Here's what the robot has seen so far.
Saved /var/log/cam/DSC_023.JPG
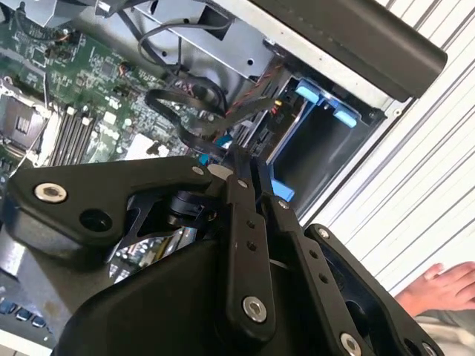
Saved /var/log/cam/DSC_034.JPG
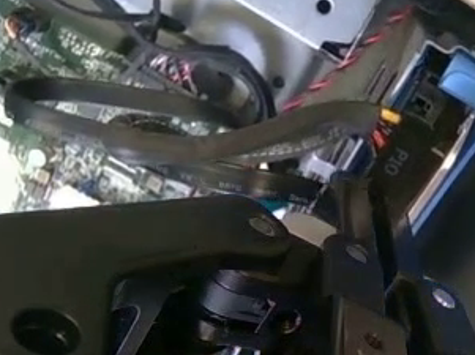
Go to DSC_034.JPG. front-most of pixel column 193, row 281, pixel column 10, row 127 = Pixel column 193, row 281.
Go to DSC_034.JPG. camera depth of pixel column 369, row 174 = 16cm.
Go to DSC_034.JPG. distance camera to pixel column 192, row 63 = 30cm.
